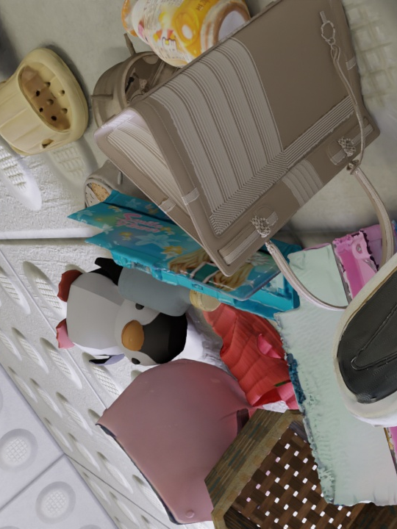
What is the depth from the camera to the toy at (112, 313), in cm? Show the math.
Edge pixels: (55, 327), (188, 327)
True size across the line of sight ≈ 18.6 cm
Apparent size = 188 - 55 = 133 px
Focal length ≈ 670 px
Depth = focal length × true size / apparent size = 670 × 18.6 / 133 = 93.7 cm
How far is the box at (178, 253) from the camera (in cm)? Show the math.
Edge pixels: (68, 216), (298, 305)
True size across the line of sight ≈ 24.4 cm
Apparent size = √((298 - 68)² + (305 - 216)²) = 247 px
Depth = focal length × true size / apparent size = 670 × 24.4 / 247 = 66.2 cm
